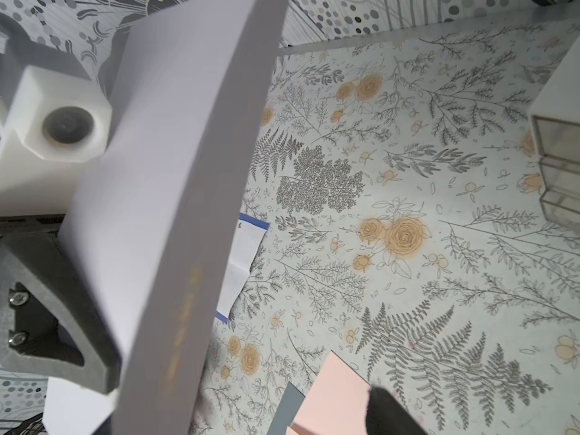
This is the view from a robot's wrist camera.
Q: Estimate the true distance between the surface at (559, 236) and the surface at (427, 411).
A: 0.180 m
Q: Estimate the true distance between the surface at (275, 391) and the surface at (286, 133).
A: 0.382 m
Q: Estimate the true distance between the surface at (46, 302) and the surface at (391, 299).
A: 0.315 m
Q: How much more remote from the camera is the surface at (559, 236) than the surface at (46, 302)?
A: 0.161 m
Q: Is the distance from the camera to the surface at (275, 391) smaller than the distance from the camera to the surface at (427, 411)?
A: no
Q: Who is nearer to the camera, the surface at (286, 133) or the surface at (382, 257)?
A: the surface at (382, 257)
